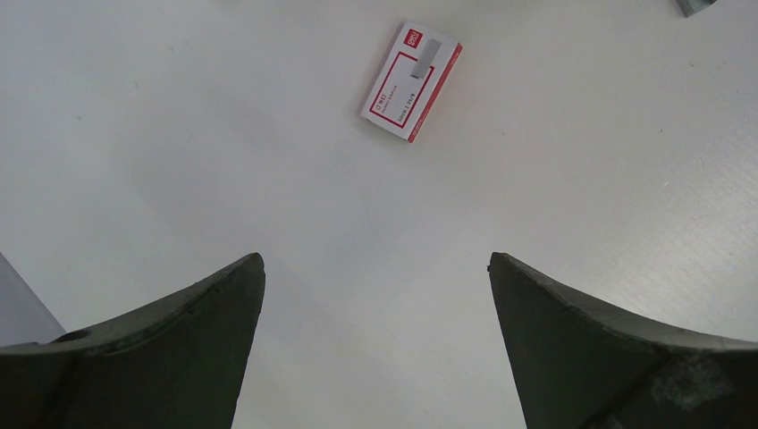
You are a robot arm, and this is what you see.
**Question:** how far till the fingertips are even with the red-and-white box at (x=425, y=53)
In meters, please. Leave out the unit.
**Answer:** 0.155

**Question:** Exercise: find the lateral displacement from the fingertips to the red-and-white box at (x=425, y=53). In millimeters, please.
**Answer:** right by 30

